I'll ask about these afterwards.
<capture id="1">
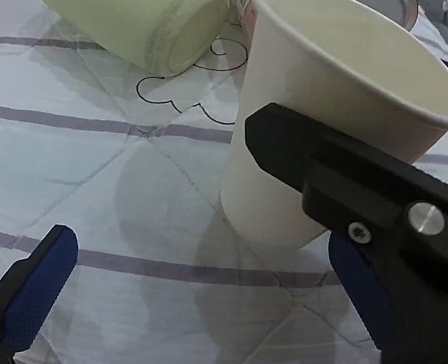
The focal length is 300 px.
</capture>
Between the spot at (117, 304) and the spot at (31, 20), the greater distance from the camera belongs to the spot at (31, 20).
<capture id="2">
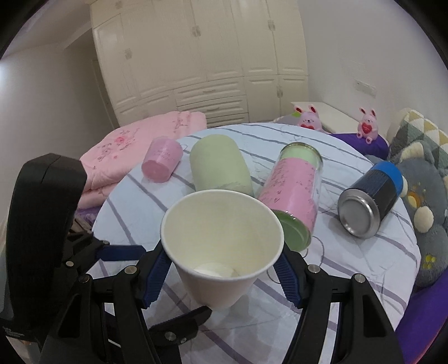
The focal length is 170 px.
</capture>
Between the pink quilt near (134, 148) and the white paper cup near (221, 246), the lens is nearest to the white paper cup.
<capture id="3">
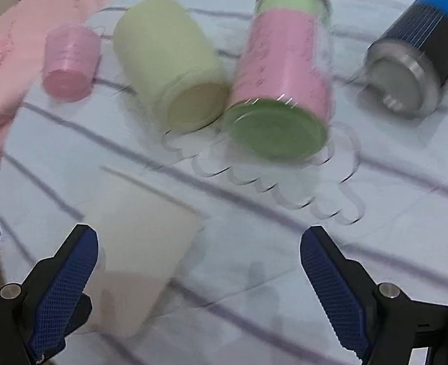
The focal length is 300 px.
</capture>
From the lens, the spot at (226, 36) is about 11 in away.
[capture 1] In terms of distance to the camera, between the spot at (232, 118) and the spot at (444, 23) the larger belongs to the spot at (444, 23).
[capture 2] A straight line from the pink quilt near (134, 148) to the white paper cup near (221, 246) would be 37 in long.
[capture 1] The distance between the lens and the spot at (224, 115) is 6 in.
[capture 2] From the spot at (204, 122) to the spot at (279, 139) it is 43 in.
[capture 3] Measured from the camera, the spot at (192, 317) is 7 in away.
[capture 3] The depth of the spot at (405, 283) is 6 in.
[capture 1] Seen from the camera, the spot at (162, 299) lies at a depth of 5 in.
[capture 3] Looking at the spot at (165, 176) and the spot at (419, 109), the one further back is the spot at (165, 176).
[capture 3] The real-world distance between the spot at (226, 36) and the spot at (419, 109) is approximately 8 in.
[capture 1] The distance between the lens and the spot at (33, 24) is 6 in.
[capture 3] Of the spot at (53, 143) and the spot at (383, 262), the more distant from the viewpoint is the spot at (53, 143).
